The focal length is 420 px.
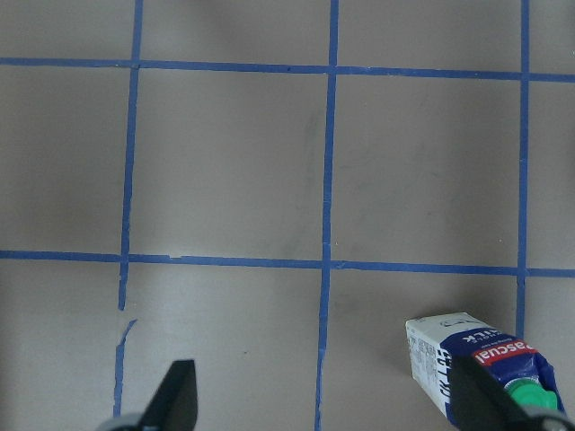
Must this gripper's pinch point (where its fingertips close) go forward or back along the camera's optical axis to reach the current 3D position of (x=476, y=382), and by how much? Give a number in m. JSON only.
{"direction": "back", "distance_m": 0.035}

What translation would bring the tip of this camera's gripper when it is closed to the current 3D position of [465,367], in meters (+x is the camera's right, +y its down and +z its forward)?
(0.045, -0.009, -0.026)

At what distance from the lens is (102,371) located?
50.4 cm

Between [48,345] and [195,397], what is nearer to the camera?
[195,397]

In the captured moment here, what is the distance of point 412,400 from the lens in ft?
1.647

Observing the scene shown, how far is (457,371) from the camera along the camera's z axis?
0.139 meters

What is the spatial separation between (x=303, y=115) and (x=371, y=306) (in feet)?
0.808

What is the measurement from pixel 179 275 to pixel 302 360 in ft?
0.593

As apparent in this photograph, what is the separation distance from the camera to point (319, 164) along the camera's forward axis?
508mm

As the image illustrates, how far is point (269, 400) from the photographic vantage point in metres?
0.502

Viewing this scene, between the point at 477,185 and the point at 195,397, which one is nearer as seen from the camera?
the point at 195,397

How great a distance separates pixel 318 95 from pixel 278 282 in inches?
9.14

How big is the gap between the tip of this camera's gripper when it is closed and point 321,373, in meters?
0.368

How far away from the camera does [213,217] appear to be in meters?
0.507

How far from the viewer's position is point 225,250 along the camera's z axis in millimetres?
506

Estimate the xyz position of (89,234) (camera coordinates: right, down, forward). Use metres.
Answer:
(-0.243, 0.023, 0.507)

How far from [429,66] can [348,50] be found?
0.334 ft

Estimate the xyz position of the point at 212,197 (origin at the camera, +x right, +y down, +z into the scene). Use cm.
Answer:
(-9.3, -2.2, 50.7)

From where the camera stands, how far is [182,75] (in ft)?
1.675

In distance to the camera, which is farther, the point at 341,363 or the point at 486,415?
the point at 341,363

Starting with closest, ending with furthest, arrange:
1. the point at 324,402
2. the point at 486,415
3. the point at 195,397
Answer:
the point at 486,415
the point at 195,397
the point at 324,402

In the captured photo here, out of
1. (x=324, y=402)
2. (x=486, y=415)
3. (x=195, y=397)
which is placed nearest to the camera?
(x=486, y=415)

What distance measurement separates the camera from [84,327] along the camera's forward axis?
1.656 feet

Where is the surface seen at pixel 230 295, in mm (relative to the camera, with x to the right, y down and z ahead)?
(-71, 97, 505)

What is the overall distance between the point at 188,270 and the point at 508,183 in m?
0.402

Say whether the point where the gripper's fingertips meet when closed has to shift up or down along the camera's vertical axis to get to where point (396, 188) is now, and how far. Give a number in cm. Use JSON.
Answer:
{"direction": "up", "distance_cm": 9.1}

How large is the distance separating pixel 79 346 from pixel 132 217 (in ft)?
0.551
